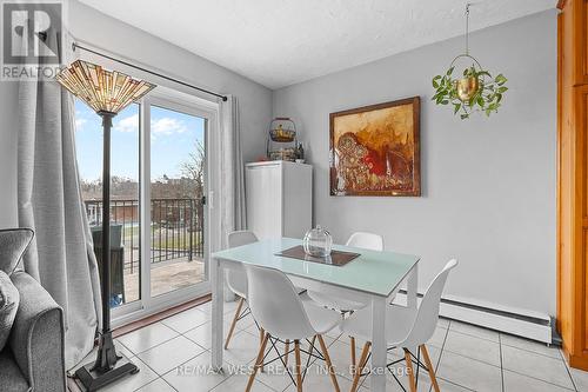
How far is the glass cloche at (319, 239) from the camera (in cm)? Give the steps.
Edge pixels: (317, 225), (317, 258)
Physical span ≈ 21.6 cm
Apparent span = 258 − 225 = 33 px
Focal length ≈ 280 px
Depth = focal length × physical span ÷ apparent span = 280 × 21.6 ÷ 33 = 183.3 cm
